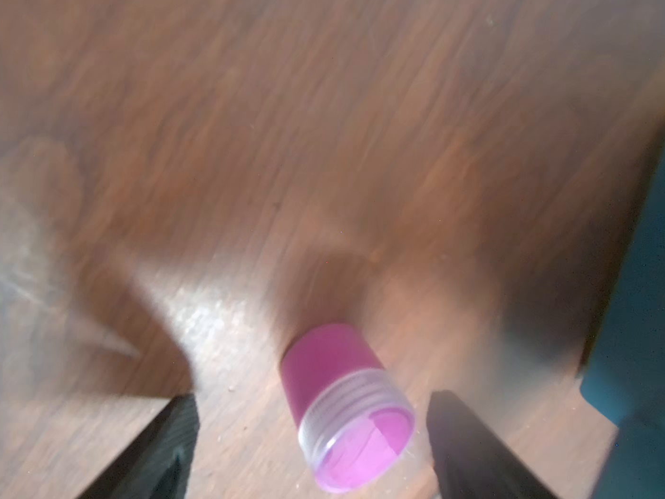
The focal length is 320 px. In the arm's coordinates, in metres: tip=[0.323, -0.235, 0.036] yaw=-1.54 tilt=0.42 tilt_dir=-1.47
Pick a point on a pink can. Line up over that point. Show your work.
Pink can: pixel (328, 365)
Going straight down, the gripper lands at: (315, 402)
Gap right in the picture ≈ 0.005 m
Gap up in the picture ≈ 0.009 m
Picture right, in the arm's axes = (cos(yaw), sin(yaw)) = (cos(-1.54), sin(-1.54)) = (0.031, -1.000)
Picture up, in the arm's axes = (-sin(yaw), cos(yaw)) = (1.000, 0.031)
Move = gap right × picture right + gap up × picture up = 0.005 × (0.031, -1.000) + 0.009 × (1.000, 0.031) = (0.009, -0.005) m
New position = tip + move = (0.323, -0.235) + (0.009, -0.005) = (0.332, -0.240) m
Distance to move = √(0.009² + (-0.005)²) = 0.010 m
Lined up before moving (within 0.02 m)? 0.010 < 0.02, so yes
